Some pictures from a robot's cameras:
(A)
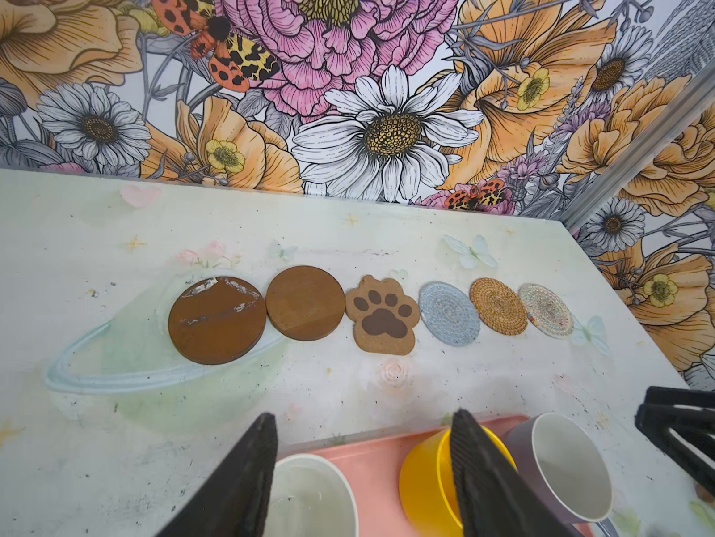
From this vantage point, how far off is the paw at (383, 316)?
The camera sees the paw at (383, 316) at a depth of 44.7 cm.
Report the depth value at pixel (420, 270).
The camera is separated from pixel (420, 270) by 53.2 cm.
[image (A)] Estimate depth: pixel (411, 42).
The distance between the lens and pixel (411, 42) is 42.6 cm.
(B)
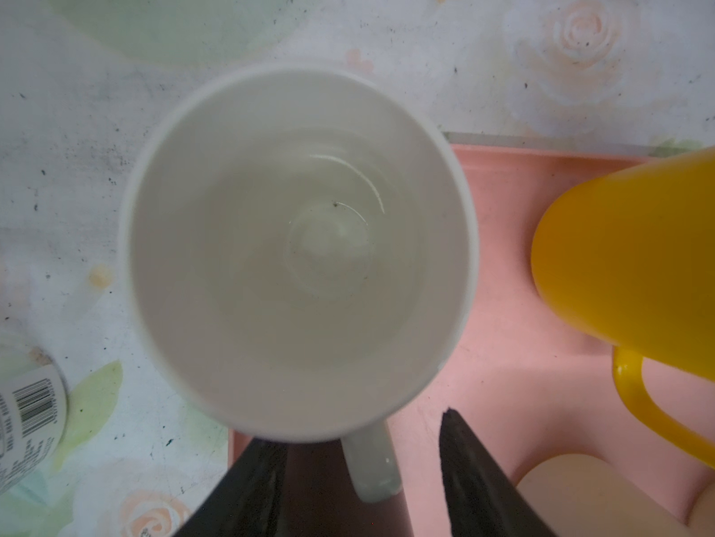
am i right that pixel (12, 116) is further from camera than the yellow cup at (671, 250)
yes
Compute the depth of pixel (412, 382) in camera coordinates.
Along the camera's viewing axis, pixel (412, 382) is 7.2 cm out.
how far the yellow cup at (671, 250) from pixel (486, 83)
The direct distance between the yellow cup at (671, 250) and pixel (486, 83) works out to 12.7 cm.
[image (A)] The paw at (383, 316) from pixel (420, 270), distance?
The direct distance between the paw at (383, 316) and pixel (420, 270) works out to 12.8 cm.
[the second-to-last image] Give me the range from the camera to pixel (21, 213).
Pixel (21, 213) is at a depth of 40.3 cm.
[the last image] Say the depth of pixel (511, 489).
The depth at pixel (511, 489) is 6.5 cm.
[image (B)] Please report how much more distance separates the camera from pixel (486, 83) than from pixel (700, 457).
Along the depth axis, pixel (486, 83) lies beyond pixel (700, 457) by 4.4 cm.
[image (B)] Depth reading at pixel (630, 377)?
Along the camera's viewing axis, pixel (630, 377) is 15.5 cm out.
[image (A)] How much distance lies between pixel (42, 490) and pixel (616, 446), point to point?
Between pixel (42, 490) and pixel (616, 446), the distance is 65.6 cm.
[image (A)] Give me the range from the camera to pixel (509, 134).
The distance from the camera to pixel (509, 134) comes out to 57.3 cm.
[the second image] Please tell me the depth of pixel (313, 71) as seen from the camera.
Relative to the camera, pixel (313, 71) sits at a depth of 6.6 cm.
